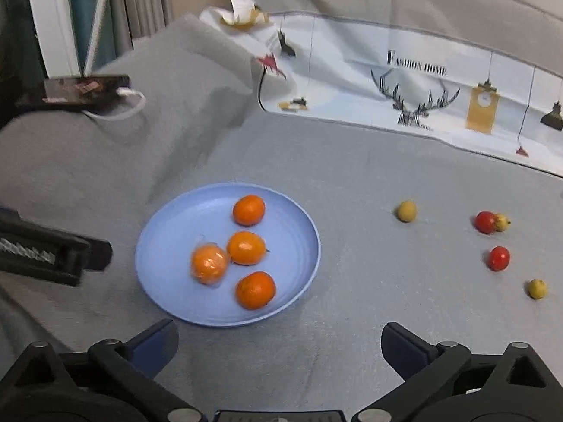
The light blue plate is approximately one hundred ninety-nine millimetres in width.
The scene depth at the light blue plate is three hundred seventy-two millimetres.
